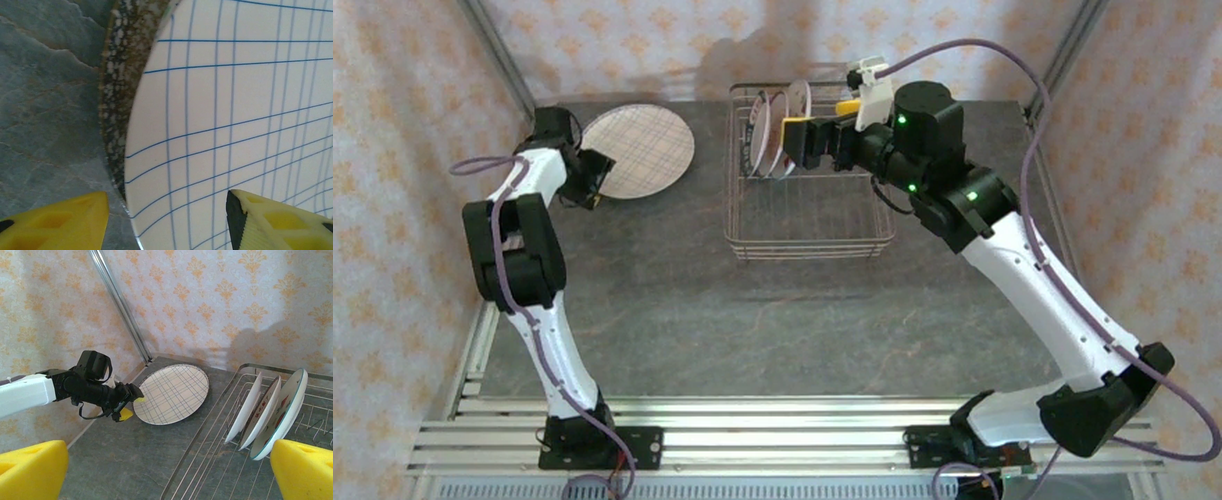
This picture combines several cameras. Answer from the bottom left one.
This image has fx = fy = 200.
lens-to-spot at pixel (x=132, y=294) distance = 29 inches
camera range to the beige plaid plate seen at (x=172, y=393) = 26 inches
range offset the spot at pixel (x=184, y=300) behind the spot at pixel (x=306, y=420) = 5 inches
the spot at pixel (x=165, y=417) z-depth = 24 inches
